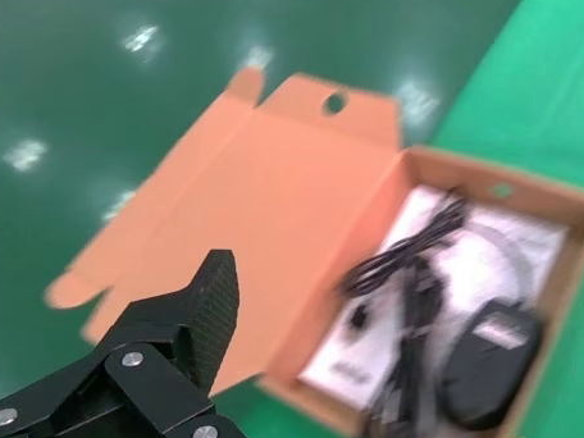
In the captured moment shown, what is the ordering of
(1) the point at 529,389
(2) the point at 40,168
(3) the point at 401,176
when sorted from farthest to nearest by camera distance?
(2) the point at 40,168
(3) the point at 401,176
(1) the point at 529,389

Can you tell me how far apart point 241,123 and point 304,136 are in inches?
3.46

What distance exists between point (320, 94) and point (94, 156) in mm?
288

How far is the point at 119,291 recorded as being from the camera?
0.562 meters

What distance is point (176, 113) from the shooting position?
704 millimetres

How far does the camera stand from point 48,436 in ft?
0.330

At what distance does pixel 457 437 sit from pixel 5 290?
0.484 metres

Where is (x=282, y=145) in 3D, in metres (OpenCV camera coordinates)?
(-0.008, -0.077, 0.596)

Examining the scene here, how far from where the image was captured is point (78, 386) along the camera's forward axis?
0.109 m

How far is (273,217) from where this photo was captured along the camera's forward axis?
21.33 inches

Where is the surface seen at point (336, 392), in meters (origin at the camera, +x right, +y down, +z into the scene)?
(0.035, 0.136, 0.435)

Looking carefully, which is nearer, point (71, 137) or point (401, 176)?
point (401, 176)

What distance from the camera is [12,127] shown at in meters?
0.791

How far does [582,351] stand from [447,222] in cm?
15.2

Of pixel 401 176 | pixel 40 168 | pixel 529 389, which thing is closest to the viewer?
pixel 529 389

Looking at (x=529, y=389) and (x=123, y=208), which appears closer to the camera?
(x=529, y=389)

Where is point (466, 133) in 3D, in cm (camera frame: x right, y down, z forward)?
(16.8, -8.2, 52.0)

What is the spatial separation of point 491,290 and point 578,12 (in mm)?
336

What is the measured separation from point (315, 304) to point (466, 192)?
163 millimetres

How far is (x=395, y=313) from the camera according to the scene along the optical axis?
0.448 meters

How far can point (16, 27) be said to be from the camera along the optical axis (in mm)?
960

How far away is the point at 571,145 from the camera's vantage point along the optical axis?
0.467 meters
